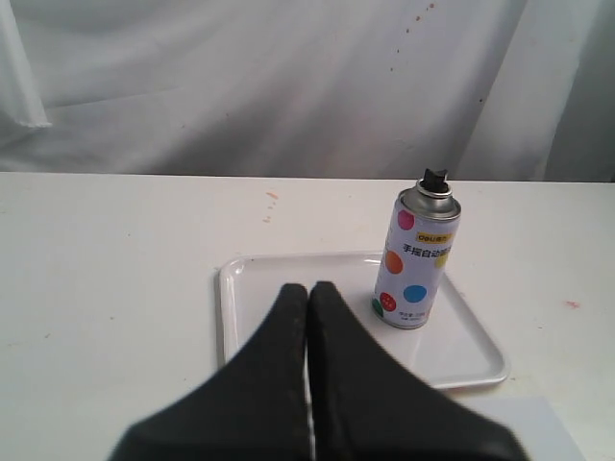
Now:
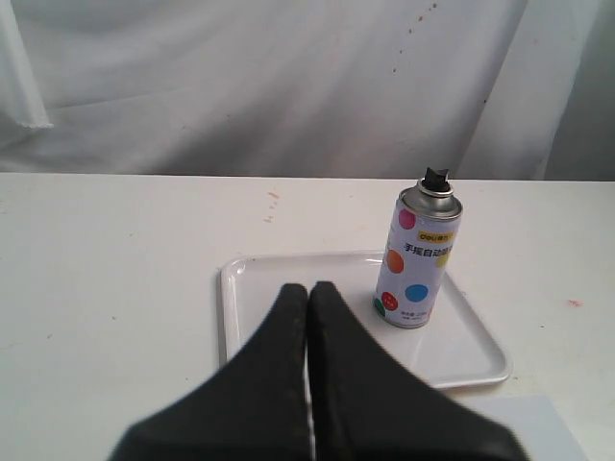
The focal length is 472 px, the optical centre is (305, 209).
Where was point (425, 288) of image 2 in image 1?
[423, 289]
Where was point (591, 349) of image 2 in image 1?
[589, 349]
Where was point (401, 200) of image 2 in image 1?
[399, 201]
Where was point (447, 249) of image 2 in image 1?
[445, 250]
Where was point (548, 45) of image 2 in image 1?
[547, 46]
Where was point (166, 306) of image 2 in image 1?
[165, 307]
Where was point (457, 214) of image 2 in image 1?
[456, 215]
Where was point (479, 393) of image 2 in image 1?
[477, 393]
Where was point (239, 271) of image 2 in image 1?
[238, 271]
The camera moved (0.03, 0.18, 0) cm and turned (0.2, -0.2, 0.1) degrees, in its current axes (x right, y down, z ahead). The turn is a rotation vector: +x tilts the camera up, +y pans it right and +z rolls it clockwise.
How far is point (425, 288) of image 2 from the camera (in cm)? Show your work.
Match in image 1: (423, 289)
Lens distortion: small
With the camera's turn undone = (423, 289) rotated by (-0.2, 0.2, -0.1) degrees = (425, 291)
Shift in y = 291 - 288 = 3 px, too small to triangulate
Depth by eye ≈ 46.0 cm
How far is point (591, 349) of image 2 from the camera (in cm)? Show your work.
Match in image 1: (589, 349)
Lens distortion: small
With the camera's turn undone = (589, 349) rotated by (-0.2, 0.2, -0.1) degrees = (592, 351)
Shift in y = 351 - 349 = 2 px, too small to triangulate
Depth by eye ≈ 48.8 cm
